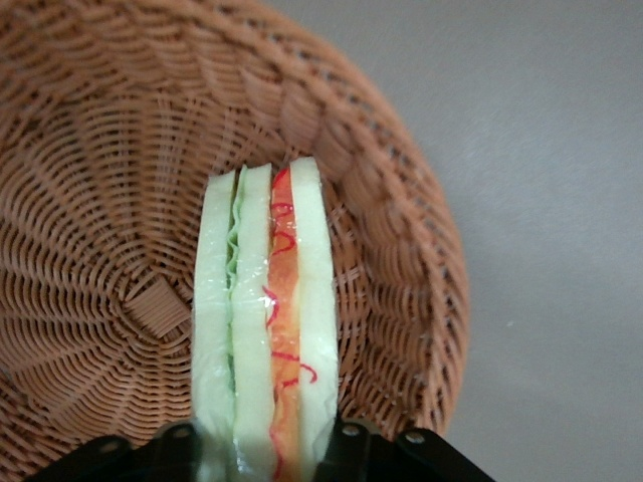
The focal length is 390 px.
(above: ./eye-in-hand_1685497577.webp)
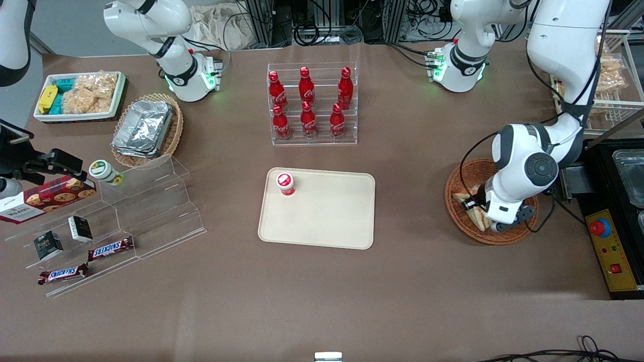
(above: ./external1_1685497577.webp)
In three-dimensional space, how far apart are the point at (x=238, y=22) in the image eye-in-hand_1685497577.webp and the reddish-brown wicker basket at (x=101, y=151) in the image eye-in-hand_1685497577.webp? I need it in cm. around 9.6 cm
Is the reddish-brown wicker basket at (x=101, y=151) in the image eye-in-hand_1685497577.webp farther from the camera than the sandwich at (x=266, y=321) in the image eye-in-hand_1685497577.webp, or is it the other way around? the reddish-brown wicker basket
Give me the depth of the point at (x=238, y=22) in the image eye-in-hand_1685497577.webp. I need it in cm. around 13.9 cm
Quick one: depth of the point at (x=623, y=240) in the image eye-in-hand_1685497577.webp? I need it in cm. around 20.7 cm
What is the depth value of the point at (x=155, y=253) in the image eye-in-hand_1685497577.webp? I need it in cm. around 19.6 cm
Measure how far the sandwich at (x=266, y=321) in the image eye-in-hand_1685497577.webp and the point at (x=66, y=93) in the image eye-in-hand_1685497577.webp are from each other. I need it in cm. around 14.6 cm
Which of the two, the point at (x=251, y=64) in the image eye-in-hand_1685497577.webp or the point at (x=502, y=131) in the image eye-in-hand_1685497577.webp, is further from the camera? the point at (x=502, y=131) in the image eye-in-hand_1685497577.webp
